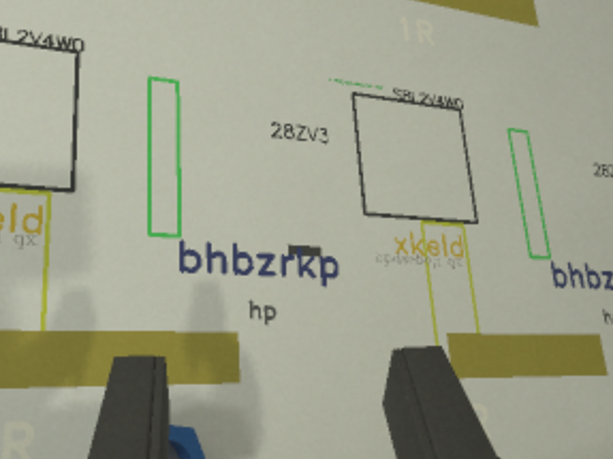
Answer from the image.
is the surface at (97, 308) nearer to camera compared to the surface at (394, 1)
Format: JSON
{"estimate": true}
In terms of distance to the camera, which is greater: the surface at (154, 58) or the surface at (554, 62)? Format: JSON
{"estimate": "surface at (554, 62)"}
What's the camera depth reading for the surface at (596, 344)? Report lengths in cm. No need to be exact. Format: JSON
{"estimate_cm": 34}
